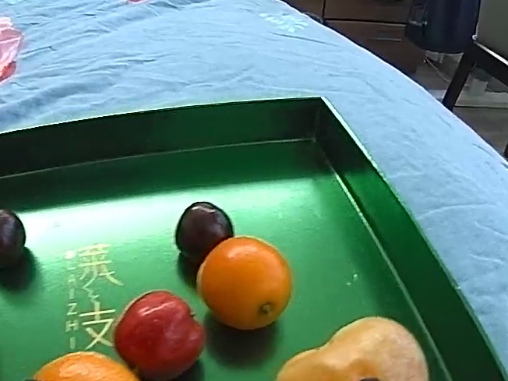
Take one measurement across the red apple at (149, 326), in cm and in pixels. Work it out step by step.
True size: about 3.2 cm
Edge pixels: (128, 305), (190, 366)
Size in pixels = sqrt((190 - 128)^2 + (366 - 305)^2) = 87 px
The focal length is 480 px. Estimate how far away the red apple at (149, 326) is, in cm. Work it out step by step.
Depth = focal length * true size / size in pixels = 480 * 3.2 / 87 = 17.7 cm
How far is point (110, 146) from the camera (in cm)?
28.3
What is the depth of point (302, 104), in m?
0.286
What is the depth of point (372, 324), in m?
0.147
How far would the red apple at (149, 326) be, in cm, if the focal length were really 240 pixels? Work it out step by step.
Depth = focal length * true size / size in pixels = 240 * 3.2 / 87 = 8.8 cm
